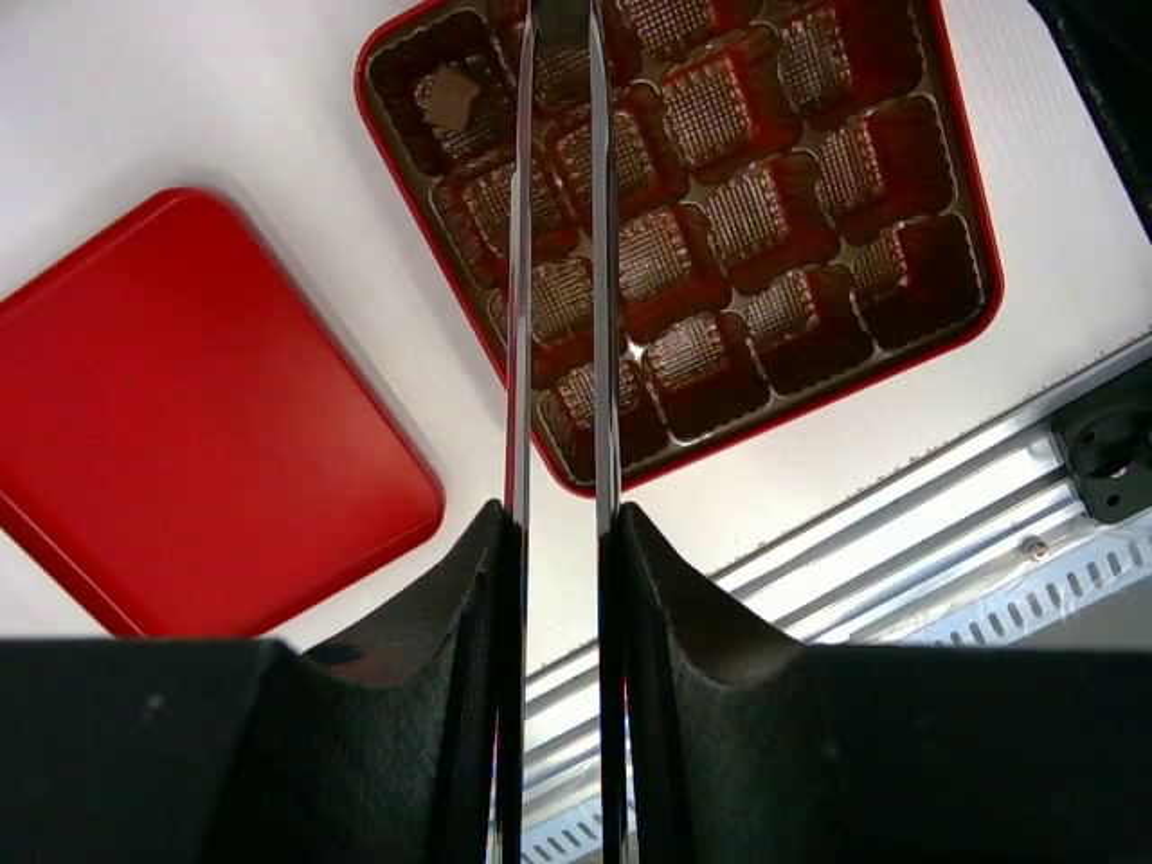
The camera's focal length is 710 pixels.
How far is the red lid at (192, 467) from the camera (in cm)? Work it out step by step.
Physical span ≈ 19.0 cm
Opposite edges: (49, 271), (298, 613)
Span in the image = √((298 − 49)² + (613 − 271)²) = 423 px
Distance = focal length × physical span / span in the image = 710 × 19.0 / 423 = 31.9 cm
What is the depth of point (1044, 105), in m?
0.286
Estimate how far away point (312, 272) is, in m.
0.300
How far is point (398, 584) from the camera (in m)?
0.357
